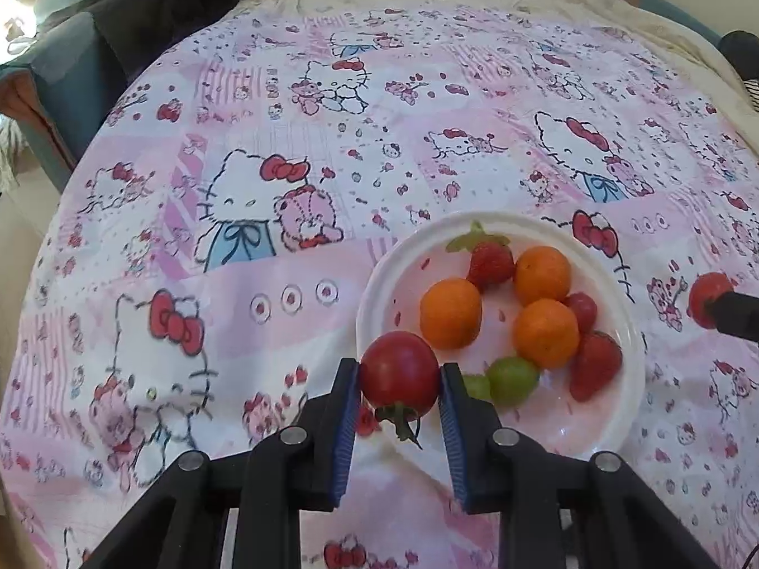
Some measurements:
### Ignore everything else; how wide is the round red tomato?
Approx. 2.7 centimetres.

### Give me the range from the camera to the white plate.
Approx. 20.9 centimetres.

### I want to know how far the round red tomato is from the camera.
Approx. 10.6 centimetres.

